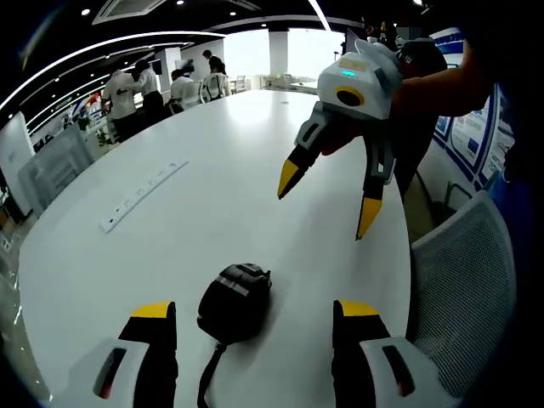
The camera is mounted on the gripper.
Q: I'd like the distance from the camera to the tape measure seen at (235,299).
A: Roughly 145 millimeters.
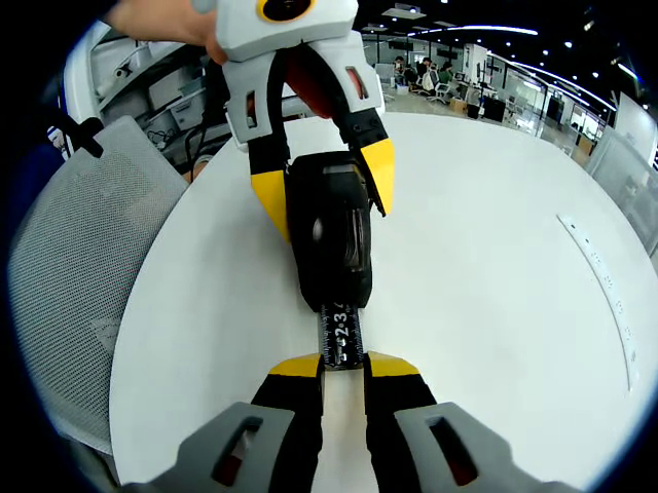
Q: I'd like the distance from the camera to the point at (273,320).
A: Roughly 146 millimeters.
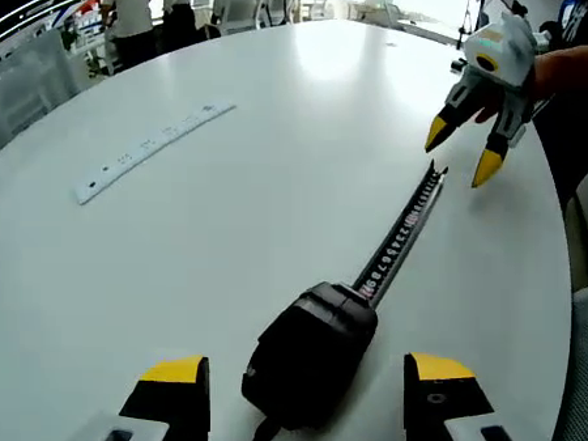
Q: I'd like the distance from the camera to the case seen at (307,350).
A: Roughly 119 millimeters.
